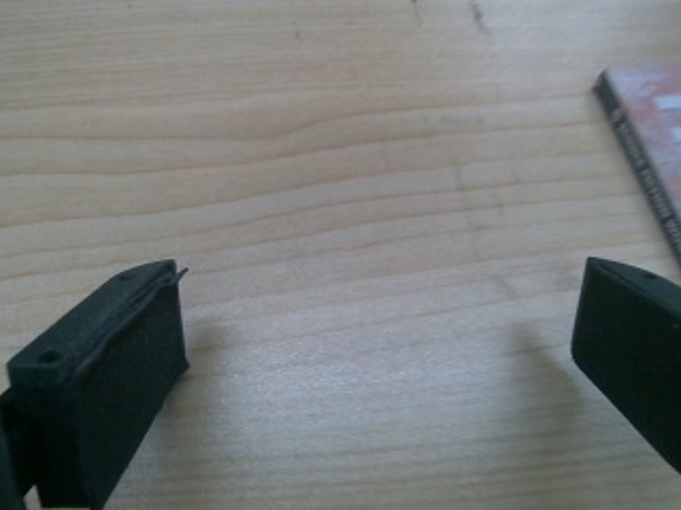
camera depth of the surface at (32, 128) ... 5.3 in
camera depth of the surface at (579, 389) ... 4.1 in
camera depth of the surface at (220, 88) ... 5.7 in
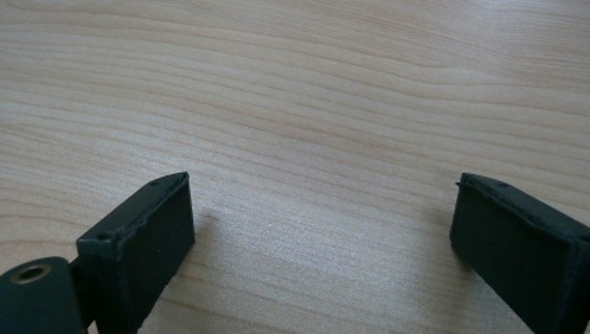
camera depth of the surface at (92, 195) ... 4.3 in
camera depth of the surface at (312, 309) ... 3.6 in
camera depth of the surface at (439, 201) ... 4.2 in
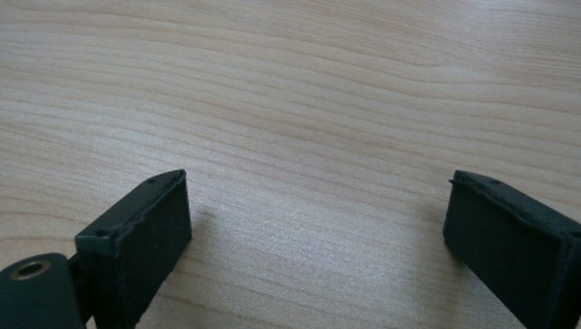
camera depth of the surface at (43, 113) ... 4.9 in
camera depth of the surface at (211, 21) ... 5.9 in
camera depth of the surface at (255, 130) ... 4.7 in
